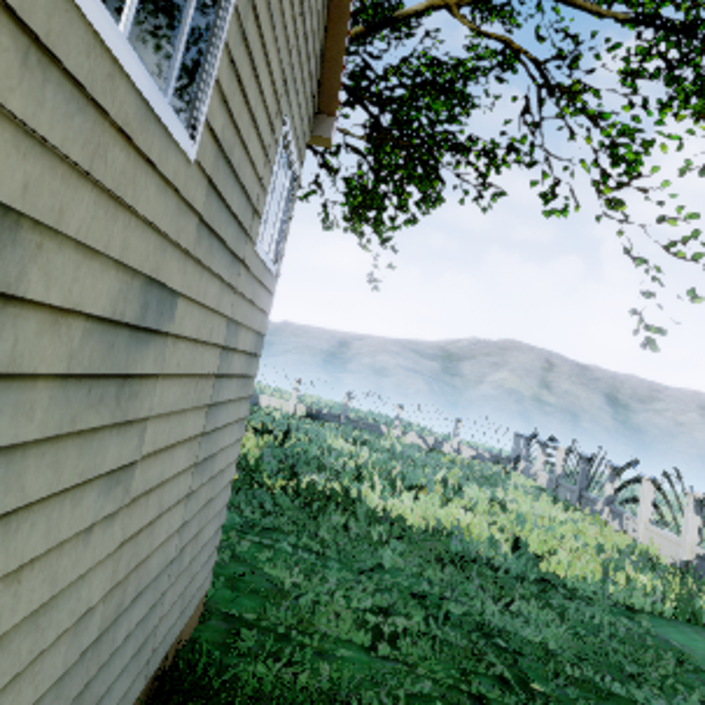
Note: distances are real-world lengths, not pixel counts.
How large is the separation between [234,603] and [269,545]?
357 cm

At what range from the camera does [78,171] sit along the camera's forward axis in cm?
255

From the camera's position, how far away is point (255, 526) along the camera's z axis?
49.5ft

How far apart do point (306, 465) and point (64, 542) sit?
18.8 meters

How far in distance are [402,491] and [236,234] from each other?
17526mm

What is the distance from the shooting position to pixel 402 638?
414 inches

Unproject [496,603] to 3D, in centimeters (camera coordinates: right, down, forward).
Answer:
(225, 402, 1427)

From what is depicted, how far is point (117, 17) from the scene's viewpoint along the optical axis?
264 cm

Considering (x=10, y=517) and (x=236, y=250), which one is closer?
(x=10, y=517)

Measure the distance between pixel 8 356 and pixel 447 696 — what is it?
813 cm

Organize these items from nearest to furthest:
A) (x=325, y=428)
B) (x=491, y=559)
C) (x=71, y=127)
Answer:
(x=71, y=127) → (x=491, y=559) → (x=325, y=428)

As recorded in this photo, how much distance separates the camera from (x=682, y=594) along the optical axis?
1772 cm

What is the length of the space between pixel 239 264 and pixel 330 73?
3977 millimetres

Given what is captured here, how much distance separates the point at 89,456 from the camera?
3.54 m

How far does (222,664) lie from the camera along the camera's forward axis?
843 cm

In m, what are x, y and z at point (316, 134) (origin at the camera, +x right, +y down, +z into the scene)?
(-0.50, -2.91, 9.62)

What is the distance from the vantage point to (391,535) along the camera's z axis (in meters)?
17.1

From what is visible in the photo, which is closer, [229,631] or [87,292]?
[87,292]

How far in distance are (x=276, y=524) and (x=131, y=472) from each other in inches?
448

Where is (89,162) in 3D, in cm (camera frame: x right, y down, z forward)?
(-98, -70, 260)

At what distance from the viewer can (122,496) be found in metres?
4.31

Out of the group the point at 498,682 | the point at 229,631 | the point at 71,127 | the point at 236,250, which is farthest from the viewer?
the point at 498,682

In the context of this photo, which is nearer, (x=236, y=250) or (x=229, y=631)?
(x=236, y=250)
